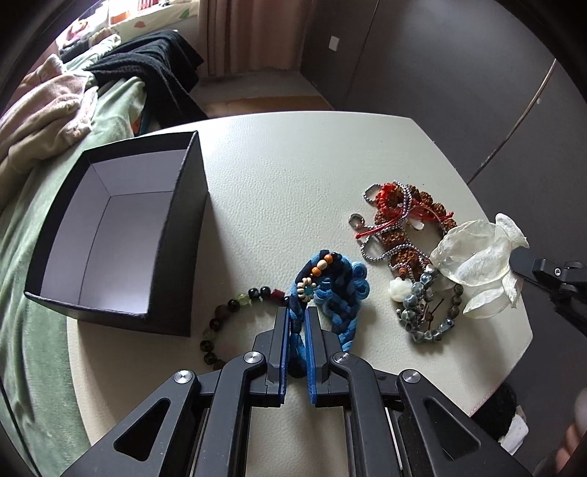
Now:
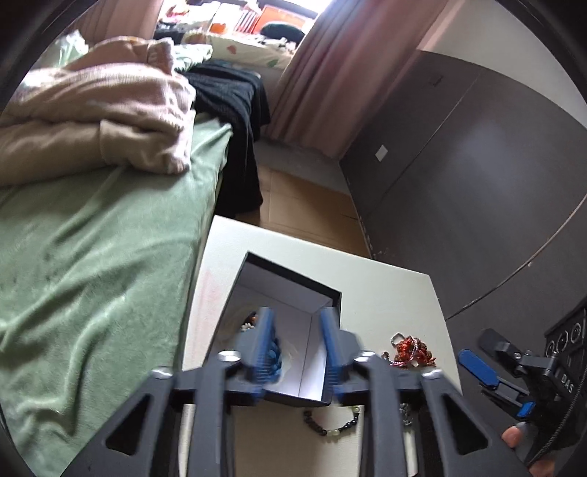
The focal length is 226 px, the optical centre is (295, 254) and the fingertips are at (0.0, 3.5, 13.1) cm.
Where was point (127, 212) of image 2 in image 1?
[39, 198]
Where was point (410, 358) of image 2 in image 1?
[403, 215]
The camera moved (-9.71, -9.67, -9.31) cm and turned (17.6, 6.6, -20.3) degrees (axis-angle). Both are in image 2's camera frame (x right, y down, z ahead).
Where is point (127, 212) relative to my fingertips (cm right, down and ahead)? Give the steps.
Same point in image 1: (39, 198)
Lens distortion: too large to triangulate
Estimated depth ≈ 22.7 cm
Right of the camera ≈ -21.4 cm
Down from the camera ≈ -5.4 cm
Offset = (right, down, depth) - fingertips = (-21.4, -5.4, 22.7) - (0.0, 3.5, 13.1) = (-21.4, -8.9, 9.6) cm
Between the fingers? no
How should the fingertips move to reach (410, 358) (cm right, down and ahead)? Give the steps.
Same point in image 1: (403, 215)
Lens distortion: too large to triangulate
Estimated depth ≈ 25.9 cm
Right of the camera ≈ 15.9 cm
Down from the camera ≈ 14.3 cm
Offset = (right, down, depth) - fingertips = (15.9, 14.3, 25.9) - (0.0, 3.5, 13.1) = (15.9, 10.8, 12.8) cm
Between the fingers? no
